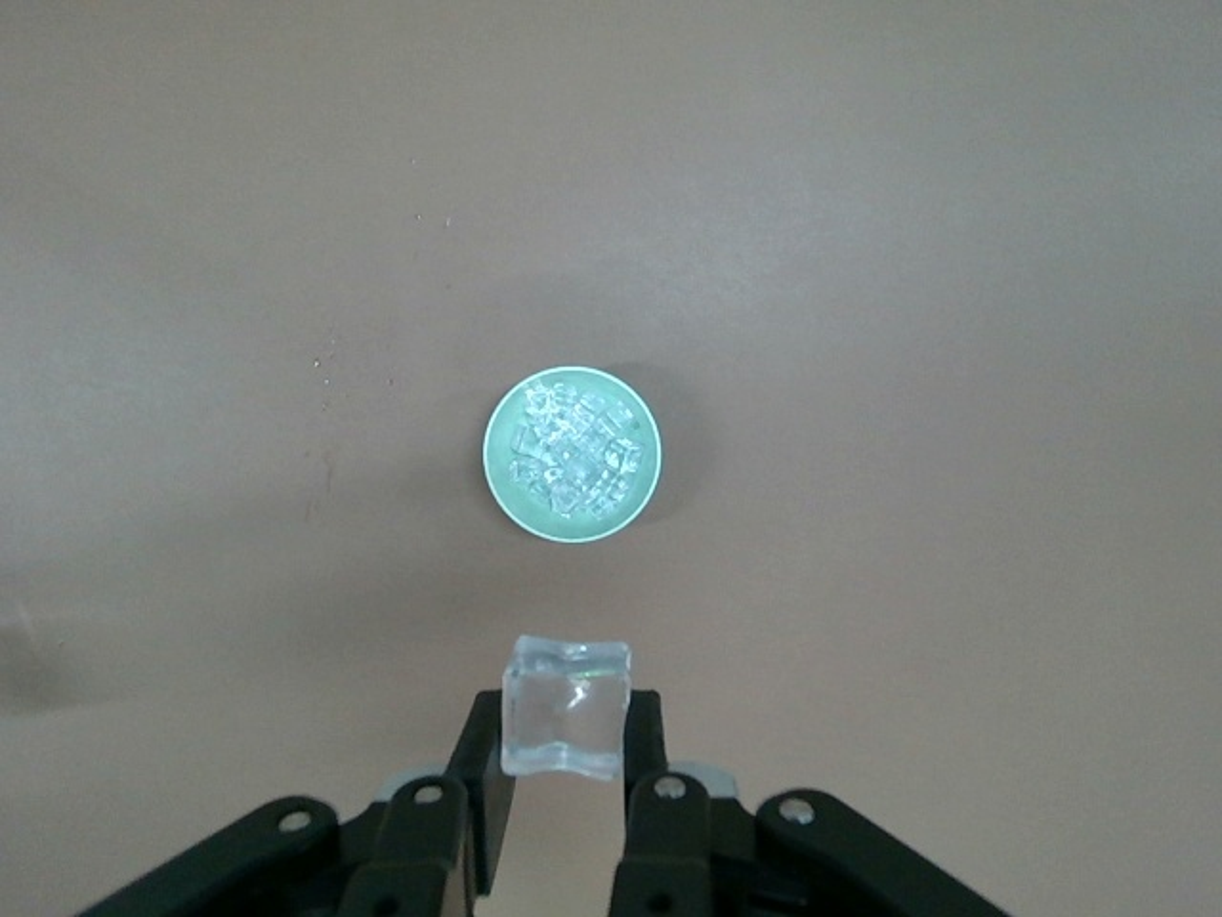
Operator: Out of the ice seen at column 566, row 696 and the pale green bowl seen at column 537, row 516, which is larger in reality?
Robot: pale green bowl
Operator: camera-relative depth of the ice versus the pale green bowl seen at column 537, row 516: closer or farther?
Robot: closer
